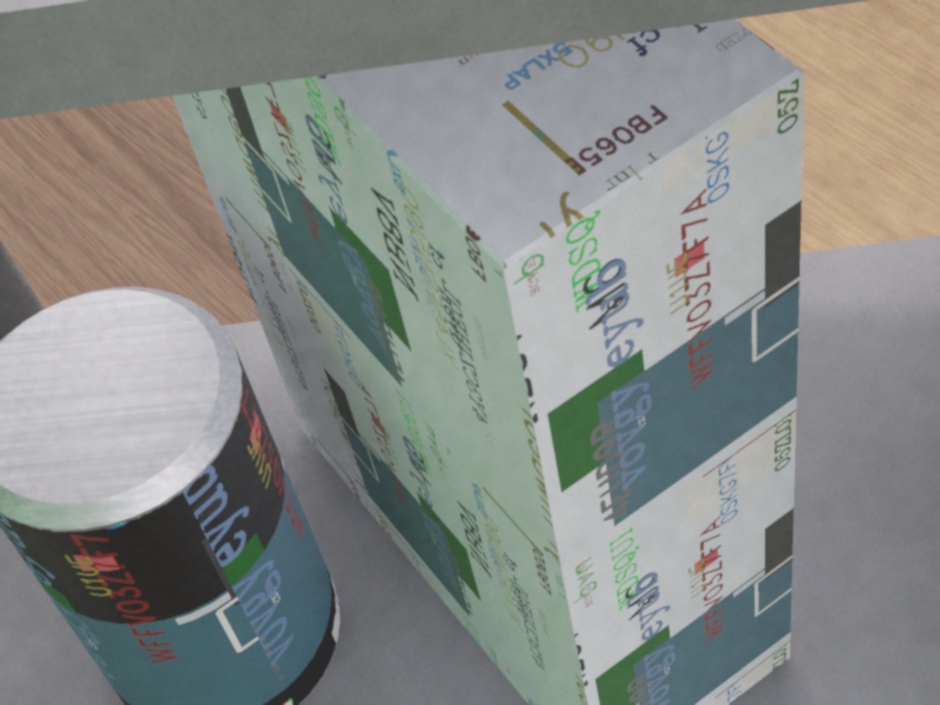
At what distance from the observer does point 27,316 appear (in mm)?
805

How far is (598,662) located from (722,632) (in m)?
0.05

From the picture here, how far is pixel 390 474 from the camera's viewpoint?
447mm

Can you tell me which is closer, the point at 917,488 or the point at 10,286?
the point at 917,488

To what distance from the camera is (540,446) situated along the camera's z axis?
31.4 centimetres

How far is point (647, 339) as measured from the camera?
31.2cm

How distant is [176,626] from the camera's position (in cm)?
41.4

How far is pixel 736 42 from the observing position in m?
0.29

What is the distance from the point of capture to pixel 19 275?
841mm

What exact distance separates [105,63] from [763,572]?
249mm

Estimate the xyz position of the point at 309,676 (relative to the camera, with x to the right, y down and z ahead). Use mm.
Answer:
(-43, 86, 467)

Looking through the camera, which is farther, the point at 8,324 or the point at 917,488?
the point at 8,324

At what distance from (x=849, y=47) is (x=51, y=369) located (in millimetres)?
2039

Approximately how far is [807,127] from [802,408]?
178.3 cm

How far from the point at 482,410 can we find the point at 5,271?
0.55m

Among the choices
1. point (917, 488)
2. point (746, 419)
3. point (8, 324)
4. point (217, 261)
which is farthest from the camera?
point (217, 261)

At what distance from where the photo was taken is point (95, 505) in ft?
1.23

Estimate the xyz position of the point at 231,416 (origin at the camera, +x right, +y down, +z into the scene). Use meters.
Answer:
(-0.053, 0.014, 0.387)

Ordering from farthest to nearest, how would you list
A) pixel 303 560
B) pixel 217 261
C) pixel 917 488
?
pixel 217 261
pixel 917 488
pixel 303 560

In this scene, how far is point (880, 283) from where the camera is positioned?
53.1 cm

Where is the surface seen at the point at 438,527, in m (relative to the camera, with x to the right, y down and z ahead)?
(-0.008, 0.043, 0.433)

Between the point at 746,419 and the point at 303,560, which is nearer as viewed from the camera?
the point at 746,419

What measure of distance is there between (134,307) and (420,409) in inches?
3.00
